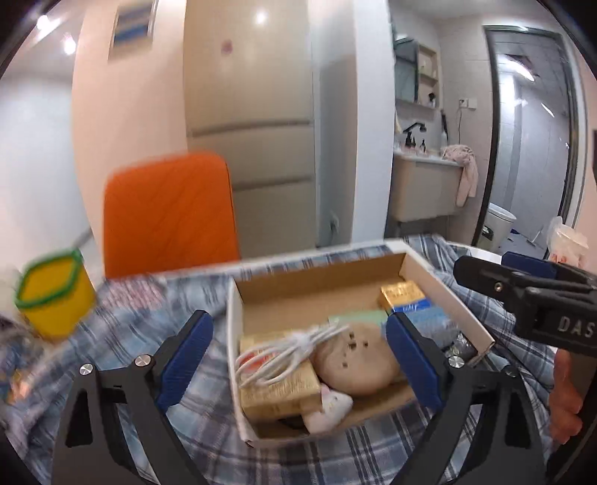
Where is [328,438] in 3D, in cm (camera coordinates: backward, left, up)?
(-13.8, -2.5, -15.4)

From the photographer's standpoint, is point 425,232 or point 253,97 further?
point 425,232

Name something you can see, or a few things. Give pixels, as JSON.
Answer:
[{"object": "white cable", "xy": [287, 352]}]

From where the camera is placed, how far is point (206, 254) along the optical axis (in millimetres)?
408

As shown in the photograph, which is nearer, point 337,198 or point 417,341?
point 417,341

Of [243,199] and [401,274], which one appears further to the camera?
[243,199]

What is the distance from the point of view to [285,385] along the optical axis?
0.140 meters

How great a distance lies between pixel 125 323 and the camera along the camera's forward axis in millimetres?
204

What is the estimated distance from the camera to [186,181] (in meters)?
0.382

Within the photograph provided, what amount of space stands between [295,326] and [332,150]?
1.255 meters

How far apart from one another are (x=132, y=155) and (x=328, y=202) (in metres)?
1.315

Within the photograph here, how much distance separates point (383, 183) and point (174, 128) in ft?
4.095

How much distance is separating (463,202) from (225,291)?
178.8 cm

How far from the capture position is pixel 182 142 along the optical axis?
3.701 feet

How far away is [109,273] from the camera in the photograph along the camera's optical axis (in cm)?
42.1

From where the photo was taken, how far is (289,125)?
0.824 m

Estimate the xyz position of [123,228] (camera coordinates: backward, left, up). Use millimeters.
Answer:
(-402, 387, 45)

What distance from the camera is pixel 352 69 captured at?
0.864 metres
